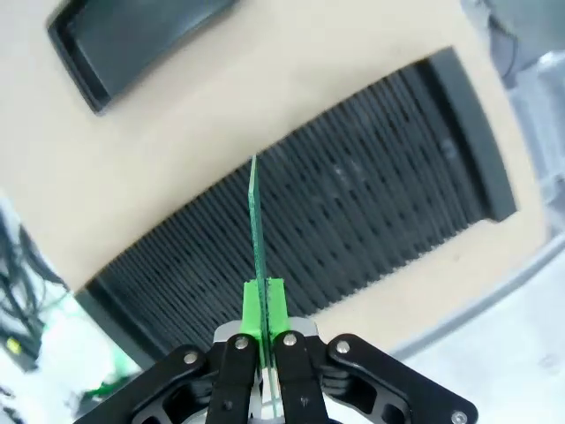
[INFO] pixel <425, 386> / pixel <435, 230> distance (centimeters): 25.7
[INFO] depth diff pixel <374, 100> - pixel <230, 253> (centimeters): -5.9
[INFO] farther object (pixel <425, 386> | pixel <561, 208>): pixel <561, 208>
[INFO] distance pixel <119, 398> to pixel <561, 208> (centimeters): 167.8
